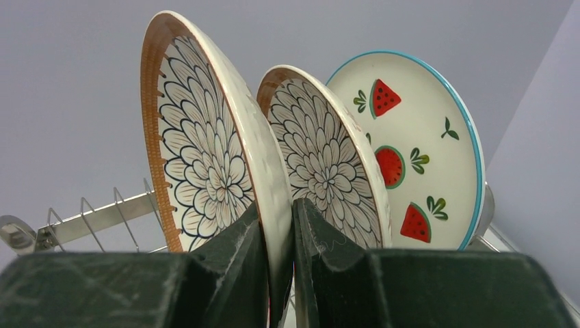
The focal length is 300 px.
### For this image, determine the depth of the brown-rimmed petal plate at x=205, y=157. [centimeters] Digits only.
22.1

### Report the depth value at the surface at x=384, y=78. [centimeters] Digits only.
25.8

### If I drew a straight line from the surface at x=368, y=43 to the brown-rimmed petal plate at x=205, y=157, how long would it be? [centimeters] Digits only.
35.5

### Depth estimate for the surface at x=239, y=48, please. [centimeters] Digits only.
41.6

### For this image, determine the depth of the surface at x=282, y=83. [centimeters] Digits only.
24.2

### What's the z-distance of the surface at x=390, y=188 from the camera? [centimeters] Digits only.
27.2

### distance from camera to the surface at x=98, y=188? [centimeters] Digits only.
49.3

